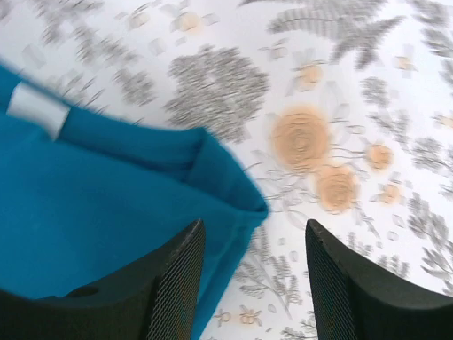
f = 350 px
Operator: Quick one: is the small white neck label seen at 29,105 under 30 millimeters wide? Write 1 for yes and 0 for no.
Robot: 1
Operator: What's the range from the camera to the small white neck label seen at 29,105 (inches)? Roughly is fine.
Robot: 7 inches
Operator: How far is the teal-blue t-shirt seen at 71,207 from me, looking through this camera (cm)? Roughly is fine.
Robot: 17 centimeters
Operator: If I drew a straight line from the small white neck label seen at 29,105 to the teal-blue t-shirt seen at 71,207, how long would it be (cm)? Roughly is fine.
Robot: 5 centimeters
